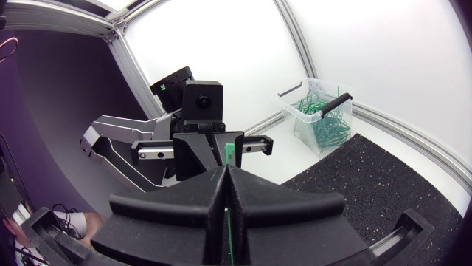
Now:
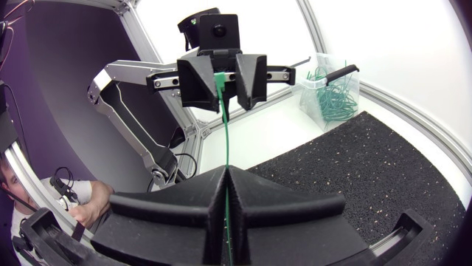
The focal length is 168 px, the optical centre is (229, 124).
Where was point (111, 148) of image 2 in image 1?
[105, 175]
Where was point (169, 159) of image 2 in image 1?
hidden
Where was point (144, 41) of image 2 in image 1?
[135, 71]
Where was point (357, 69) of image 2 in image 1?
[350, 97]
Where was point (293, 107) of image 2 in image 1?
[287, 133]
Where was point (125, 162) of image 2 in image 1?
[119, 189]
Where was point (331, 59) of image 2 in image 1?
[323, 84]
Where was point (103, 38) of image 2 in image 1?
[92, 62]
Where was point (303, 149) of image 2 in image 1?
[300, 178]
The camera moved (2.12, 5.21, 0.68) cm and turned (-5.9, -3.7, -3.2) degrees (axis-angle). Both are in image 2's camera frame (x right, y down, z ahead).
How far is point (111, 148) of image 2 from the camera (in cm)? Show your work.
Match in image 1: (105, 175)
Lens distortion: too large to triangulate
Depth ~ 124.2 cm
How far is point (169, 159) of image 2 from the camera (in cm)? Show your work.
Match in image 1: hidden, so can't triangulate
Depth ~ 43.1 cm
